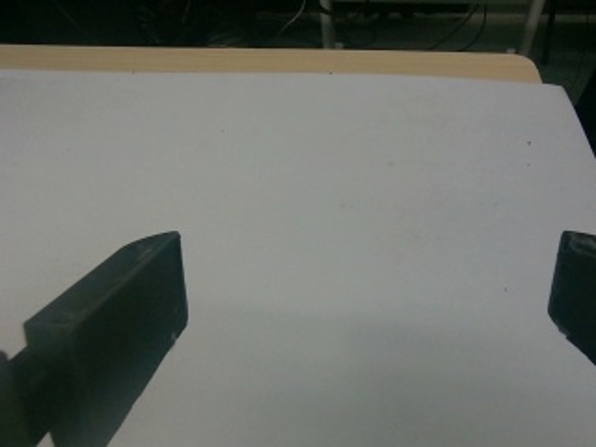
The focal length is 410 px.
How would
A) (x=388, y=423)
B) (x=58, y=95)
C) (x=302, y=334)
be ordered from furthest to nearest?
(x=58, y=95) > (x=302, y=334) > (x=388, y=423)

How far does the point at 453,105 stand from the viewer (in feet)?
1.030

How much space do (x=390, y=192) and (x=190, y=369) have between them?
0.156m

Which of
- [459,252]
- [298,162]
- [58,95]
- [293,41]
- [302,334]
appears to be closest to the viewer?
[302,334]

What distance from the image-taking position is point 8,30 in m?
1.287

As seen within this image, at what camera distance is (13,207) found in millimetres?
295

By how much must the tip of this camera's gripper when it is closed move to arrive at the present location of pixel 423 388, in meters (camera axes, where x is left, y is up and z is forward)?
(-0.039, -0.067, 0.065)

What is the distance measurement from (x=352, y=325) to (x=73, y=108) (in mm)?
327

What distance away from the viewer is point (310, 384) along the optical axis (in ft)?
0.608

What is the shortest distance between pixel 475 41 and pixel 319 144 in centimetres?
161.1

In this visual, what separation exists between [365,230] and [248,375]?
105 mm

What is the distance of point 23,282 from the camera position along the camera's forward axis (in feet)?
0.814

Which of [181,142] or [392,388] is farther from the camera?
[181,142]

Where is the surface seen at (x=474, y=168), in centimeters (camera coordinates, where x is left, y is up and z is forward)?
(-11.9, 3.7, 26.5)

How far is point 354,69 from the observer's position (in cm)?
40.2

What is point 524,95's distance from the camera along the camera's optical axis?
31.2 cm

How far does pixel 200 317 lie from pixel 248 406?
0.055 meters

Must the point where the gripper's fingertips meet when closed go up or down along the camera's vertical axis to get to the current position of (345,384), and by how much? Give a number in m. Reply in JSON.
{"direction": "down", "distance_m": 0.067}

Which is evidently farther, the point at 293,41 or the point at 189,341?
the point at 293,41

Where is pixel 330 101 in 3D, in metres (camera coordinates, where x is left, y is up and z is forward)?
(-0.028, 0.102, 0.335)

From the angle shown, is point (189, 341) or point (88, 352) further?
point (189, 341)

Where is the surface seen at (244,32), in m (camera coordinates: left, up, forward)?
(0.223, 0.815, 1.742)

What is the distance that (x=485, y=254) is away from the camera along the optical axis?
219mm

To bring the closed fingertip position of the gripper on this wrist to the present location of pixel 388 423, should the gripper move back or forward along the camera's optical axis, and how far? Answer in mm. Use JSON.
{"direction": "forward", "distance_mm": 58}

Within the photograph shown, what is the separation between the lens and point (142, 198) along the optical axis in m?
0.285

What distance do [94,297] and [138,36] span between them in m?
1.615

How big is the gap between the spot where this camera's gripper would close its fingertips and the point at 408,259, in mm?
121
